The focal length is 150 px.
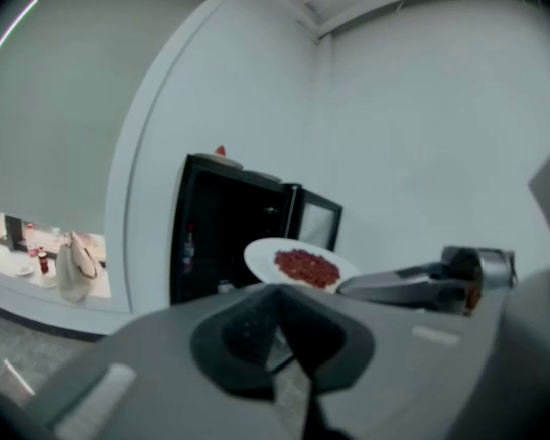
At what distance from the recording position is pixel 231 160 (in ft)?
1.21

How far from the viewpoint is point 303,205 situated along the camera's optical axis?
0.51 meters

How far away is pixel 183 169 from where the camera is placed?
324 millimetres

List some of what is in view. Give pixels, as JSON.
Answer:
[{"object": "plate", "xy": [300, 264]}]

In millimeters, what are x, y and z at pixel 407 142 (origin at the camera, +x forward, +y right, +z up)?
(532, 635, 362)

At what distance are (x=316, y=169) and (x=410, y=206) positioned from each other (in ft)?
1.88

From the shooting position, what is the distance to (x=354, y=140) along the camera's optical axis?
2.437 feet

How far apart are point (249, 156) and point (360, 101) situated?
2.537 ft

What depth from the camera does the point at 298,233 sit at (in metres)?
0.52

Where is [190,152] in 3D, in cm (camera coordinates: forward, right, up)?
(62.4, -39.9, 31.4)

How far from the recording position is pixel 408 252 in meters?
0.53

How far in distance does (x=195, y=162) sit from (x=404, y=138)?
0.89 meters

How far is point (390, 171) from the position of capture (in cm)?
60.3

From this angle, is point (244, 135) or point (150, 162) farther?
point (244, 135)

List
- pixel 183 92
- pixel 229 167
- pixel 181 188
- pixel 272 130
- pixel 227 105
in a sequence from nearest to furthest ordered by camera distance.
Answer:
pixel 181 188 < pixel 229 167 < pixel 183 92 < pixel 227 105 < pixel 272 130

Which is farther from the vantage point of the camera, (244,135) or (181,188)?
(244,135)

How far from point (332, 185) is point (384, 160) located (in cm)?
30.9

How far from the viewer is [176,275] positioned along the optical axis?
13.89 inches
